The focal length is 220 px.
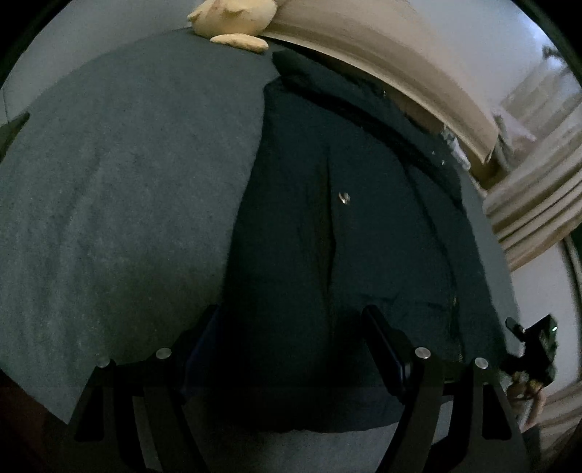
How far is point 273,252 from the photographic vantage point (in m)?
0.150

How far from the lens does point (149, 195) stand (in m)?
0.134

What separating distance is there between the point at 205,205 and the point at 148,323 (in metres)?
0.090

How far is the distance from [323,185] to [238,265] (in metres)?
0.110

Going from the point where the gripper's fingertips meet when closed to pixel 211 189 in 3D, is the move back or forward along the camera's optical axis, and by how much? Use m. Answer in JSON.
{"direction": "forward", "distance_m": 0.028}

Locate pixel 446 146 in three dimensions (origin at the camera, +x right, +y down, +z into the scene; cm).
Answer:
(80.4, -54.2, 86.8)

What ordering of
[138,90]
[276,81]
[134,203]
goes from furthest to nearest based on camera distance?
[276,81] > [138,90] > [134,203]

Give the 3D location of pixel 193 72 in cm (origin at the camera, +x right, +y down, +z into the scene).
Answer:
(-14.1, -25.5, 22.3)

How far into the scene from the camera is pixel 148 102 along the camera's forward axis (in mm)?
168

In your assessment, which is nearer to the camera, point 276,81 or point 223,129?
point 223,129

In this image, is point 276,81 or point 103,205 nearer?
point 103,205

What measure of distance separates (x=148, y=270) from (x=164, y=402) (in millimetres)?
87

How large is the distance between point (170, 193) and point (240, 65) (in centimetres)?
31.8

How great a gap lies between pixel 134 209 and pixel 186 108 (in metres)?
0.139

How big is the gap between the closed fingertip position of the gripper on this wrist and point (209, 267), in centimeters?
5.7

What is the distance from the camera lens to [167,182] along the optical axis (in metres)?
0.145

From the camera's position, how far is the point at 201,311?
122 mm

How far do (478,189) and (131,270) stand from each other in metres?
1.625

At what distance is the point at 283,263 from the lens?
5.81 inches

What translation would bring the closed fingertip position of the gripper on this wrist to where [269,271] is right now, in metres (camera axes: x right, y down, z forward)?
(-0.014, -0.021, 0.012)

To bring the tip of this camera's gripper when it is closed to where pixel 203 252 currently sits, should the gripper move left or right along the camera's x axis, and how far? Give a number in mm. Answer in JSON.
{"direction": "left", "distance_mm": 57}

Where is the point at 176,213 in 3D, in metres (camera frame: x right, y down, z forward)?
(-0.080, -0.026, 0.139)

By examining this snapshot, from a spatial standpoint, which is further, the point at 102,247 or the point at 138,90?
the point at 138,90

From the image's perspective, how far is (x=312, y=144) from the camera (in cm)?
22.3

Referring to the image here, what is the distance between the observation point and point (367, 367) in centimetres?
13.0

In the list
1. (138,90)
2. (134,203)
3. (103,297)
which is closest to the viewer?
(103,297)

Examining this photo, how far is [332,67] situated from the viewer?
1.772 ft
